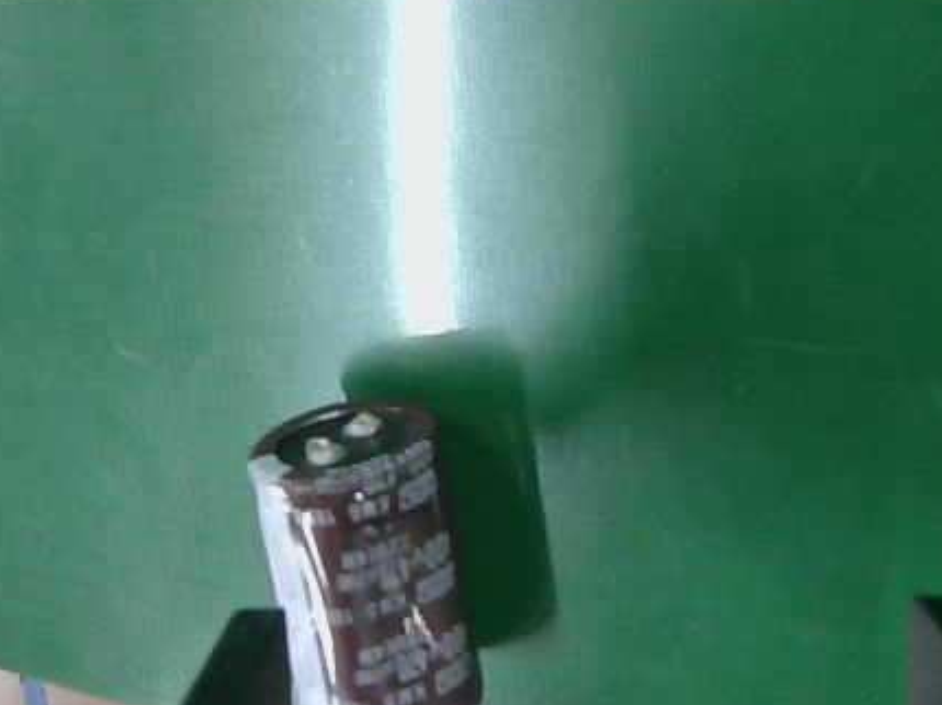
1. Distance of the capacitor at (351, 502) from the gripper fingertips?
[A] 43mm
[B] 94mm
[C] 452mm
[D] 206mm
A
